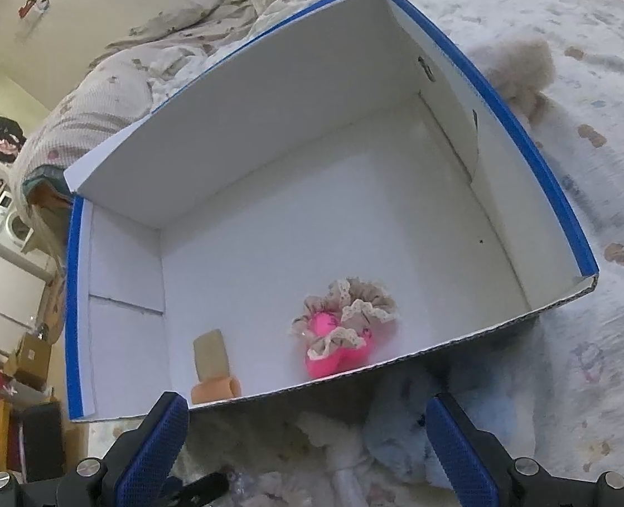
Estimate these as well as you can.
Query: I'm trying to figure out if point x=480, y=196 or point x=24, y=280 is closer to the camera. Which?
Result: point x=480, y=196
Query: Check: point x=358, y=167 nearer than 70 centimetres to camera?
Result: yes
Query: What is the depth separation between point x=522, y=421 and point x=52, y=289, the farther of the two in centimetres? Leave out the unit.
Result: 203.2
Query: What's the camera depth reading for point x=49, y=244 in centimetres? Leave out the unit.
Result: 64.2
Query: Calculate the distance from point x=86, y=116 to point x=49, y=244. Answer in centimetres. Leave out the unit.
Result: 30.9
